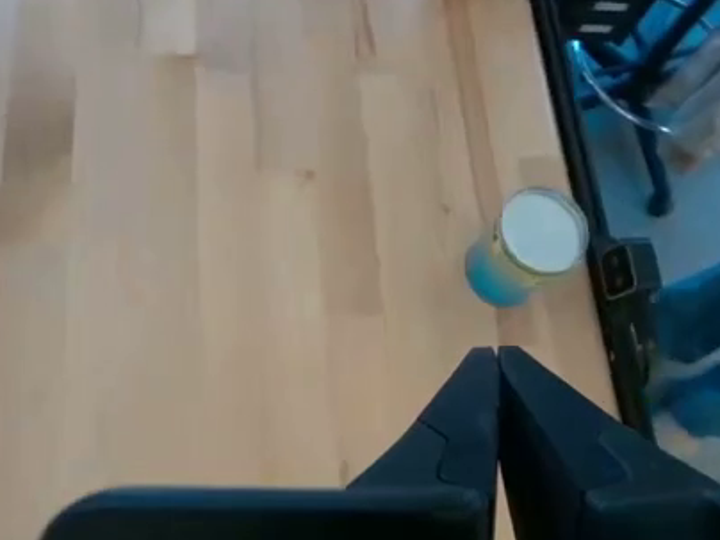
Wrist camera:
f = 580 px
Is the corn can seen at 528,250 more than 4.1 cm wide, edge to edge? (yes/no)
yes
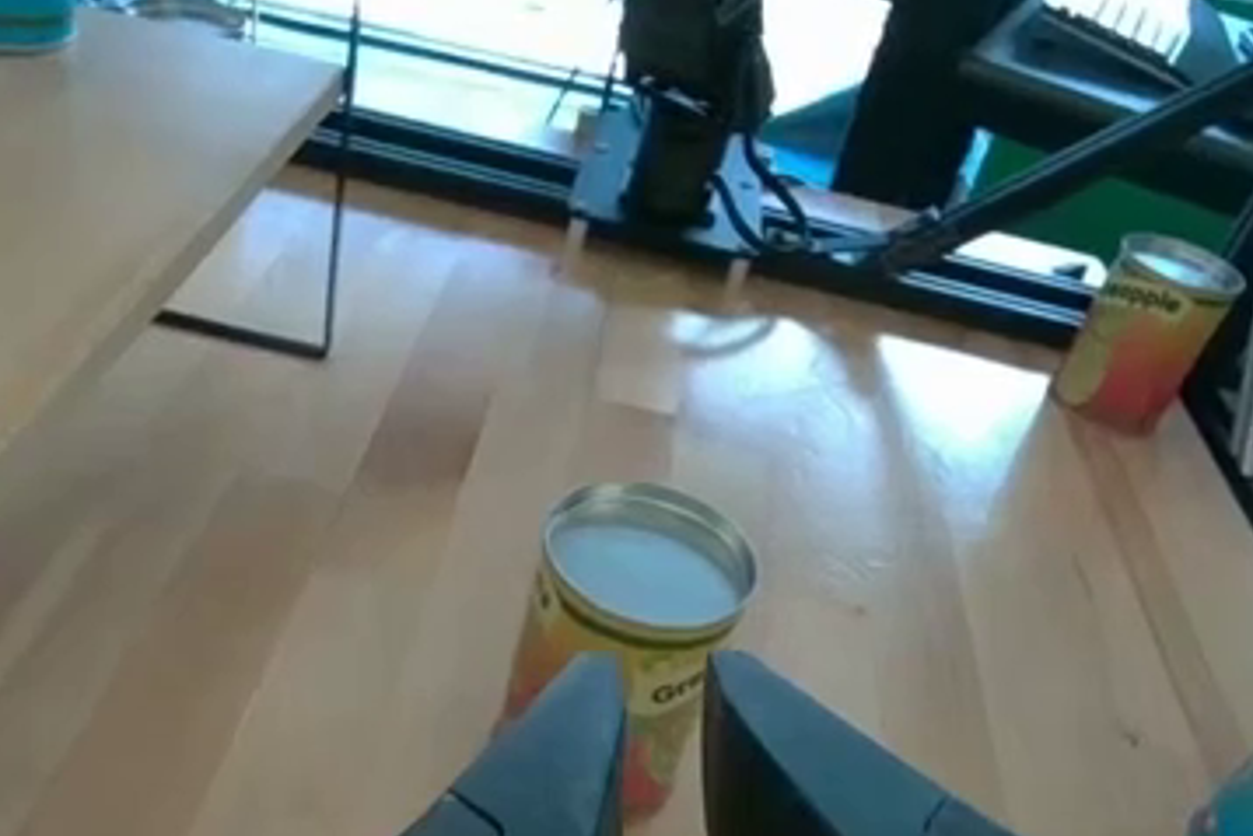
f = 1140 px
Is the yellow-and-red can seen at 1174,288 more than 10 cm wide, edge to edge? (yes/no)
no
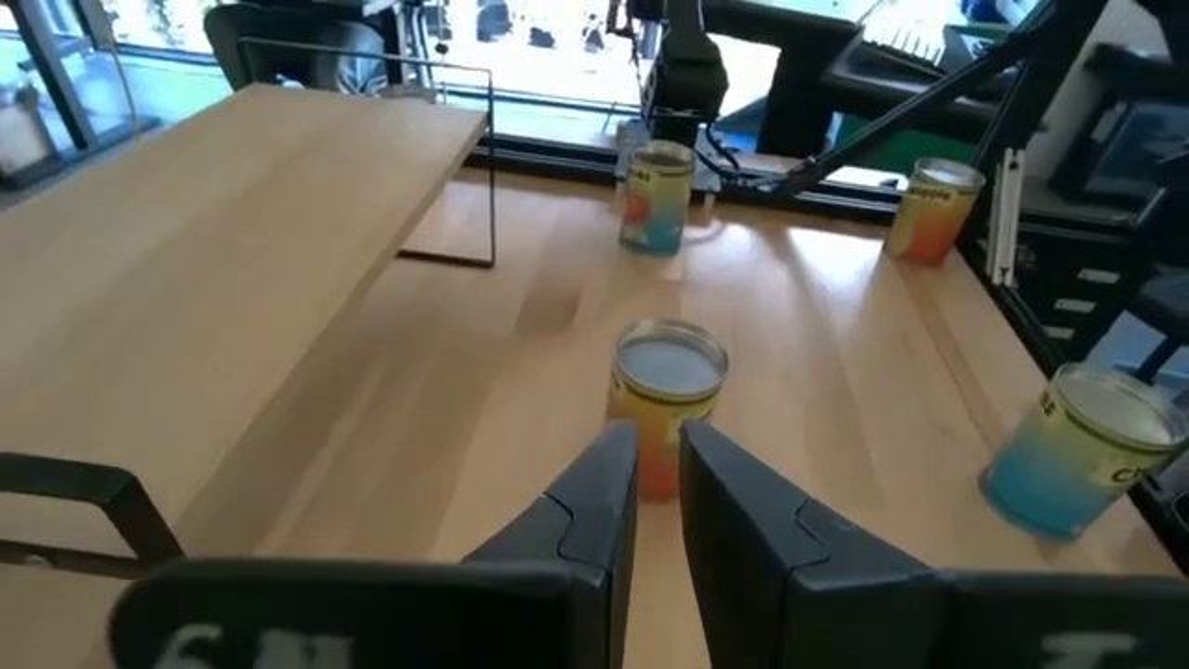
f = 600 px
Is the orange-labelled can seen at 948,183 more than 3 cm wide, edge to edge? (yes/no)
yes
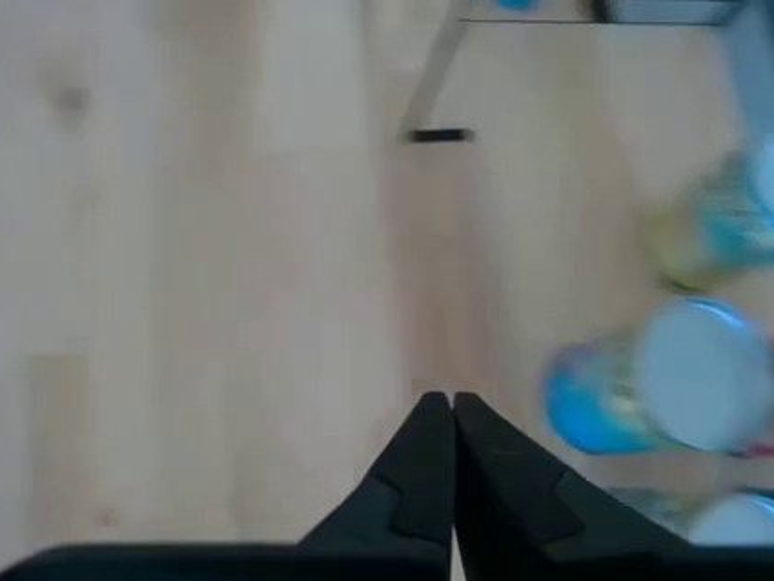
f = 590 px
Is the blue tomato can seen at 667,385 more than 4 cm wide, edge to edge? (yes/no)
yes
